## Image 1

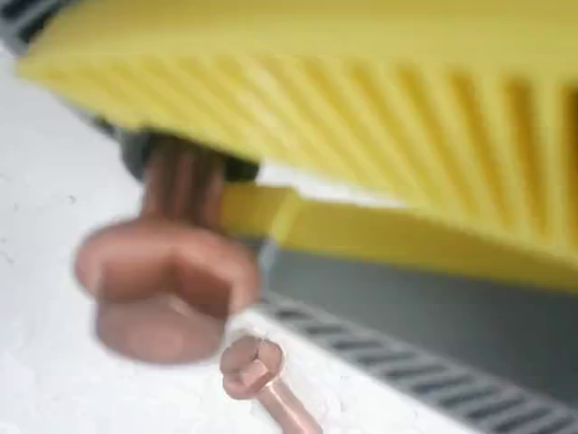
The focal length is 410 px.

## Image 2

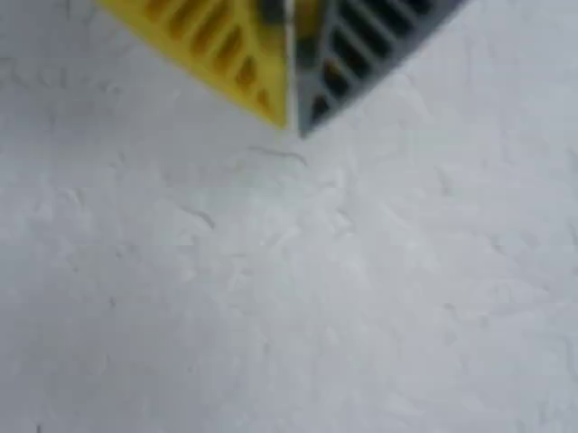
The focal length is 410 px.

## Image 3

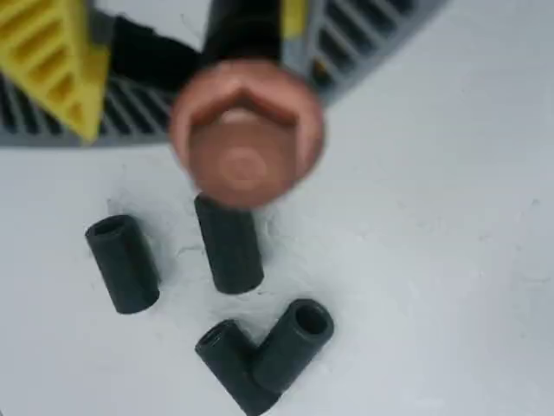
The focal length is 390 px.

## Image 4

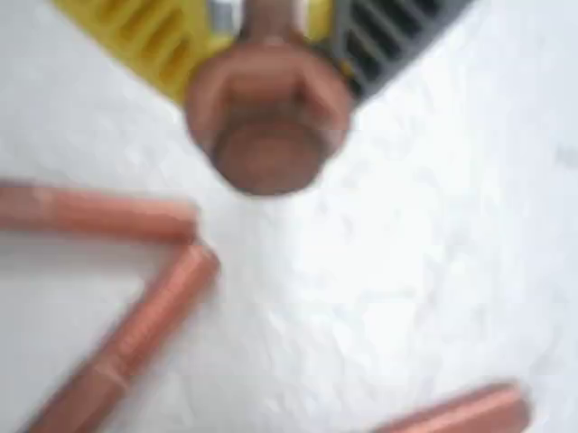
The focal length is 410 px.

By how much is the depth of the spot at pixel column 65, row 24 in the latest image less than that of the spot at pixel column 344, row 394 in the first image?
3.8 centimeters
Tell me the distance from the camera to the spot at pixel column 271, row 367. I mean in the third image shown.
20.7 centimeters
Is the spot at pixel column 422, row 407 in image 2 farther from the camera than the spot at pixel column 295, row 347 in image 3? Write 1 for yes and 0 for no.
0
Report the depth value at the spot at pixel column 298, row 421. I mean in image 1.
18.0 centimeters
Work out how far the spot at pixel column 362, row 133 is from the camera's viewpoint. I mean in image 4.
16.2 centimeters
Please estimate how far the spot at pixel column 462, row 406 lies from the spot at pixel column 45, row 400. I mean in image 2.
15.5 centimeters
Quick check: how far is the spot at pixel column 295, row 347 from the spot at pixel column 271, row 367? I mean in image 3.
1.7 centimeters
